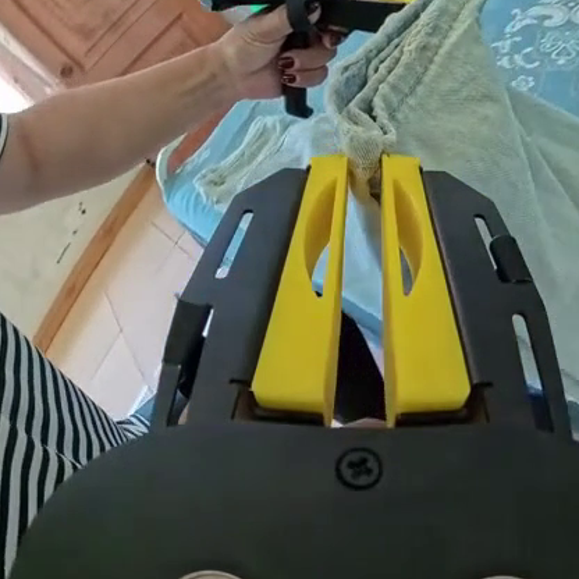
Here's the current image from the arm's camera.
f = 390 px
distance from camera to the point at (127, 337)?
Answer:
8.4 feet.
What is the Euclidean distance between the point at (195, 224) and the point at (84, 2)?
Answer:
6.5 feet.
Could you estimate how far the point at (105, 231) is from the camera?
Answer:
11.3 feet.
distance the point at (105, 231) and the point at (144, 294)
Answer:
3.9 feet.
The point at (195, 224) or the point at (84, 2), which one's closer?
Answer:
The point at (195, 224).
What's the as-the-crow-flies distance from the point at (102, 267) to the point at (89, 369)?
Answer:
3.5 feet.
